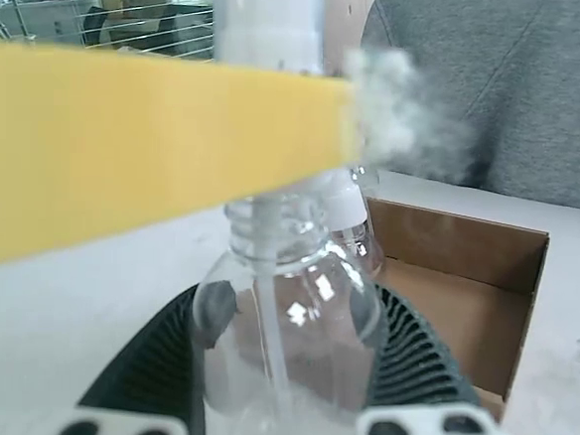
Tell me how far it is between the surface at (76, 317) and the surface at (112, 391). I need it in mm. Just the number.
329
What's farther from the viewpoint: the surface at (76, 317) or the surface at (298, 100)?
surface at (76, 317)
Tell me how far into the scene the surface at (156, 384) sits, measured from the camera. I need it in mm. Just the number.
92
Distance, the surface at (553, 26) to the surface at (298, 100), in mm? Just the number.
435
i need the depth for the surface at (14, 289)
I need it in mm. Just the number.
419
